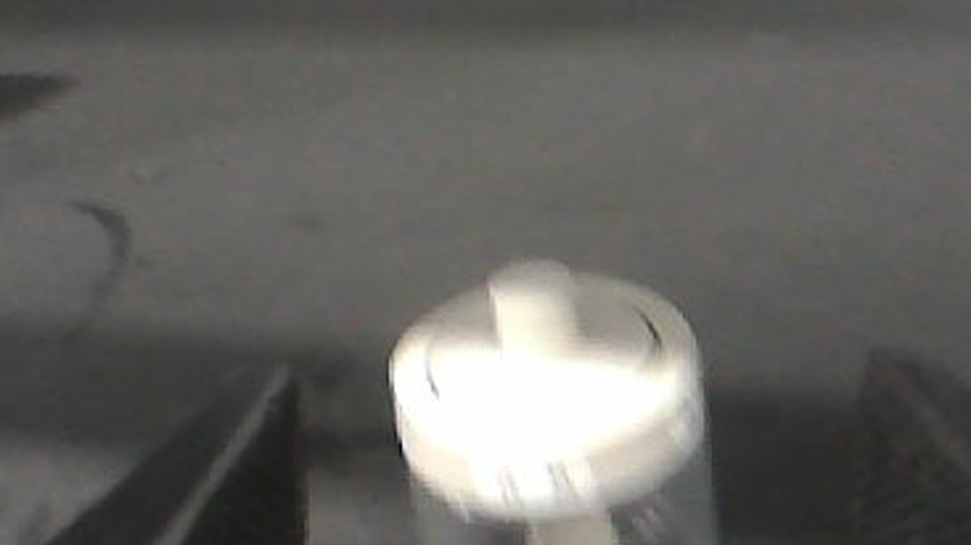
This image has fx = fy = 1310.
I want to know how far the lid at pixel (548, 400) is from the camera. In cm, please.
33.1 centimetres.
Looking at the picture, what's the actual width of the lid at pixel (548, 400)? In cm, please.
Best guess: 8.0 centimetres.
